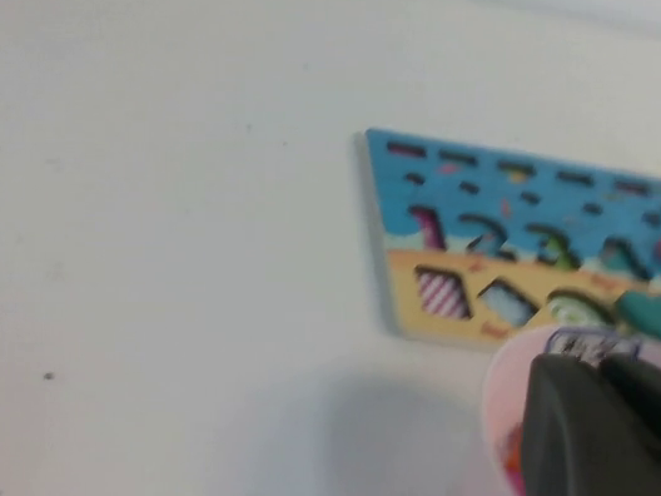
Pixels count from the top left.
1. Need to know the nearer one: point (276, 80) or the heart at (656, 313).
That would be the heart at (656, 313).
2. Need to know the nearer one: the pink bowl at (503, 391) or point (70, 132).
That would be the pink bowl at (503, 391).
3. Need to know the nearer one: point (393, 360) or point (635, 299).
That would be point (393, 360).
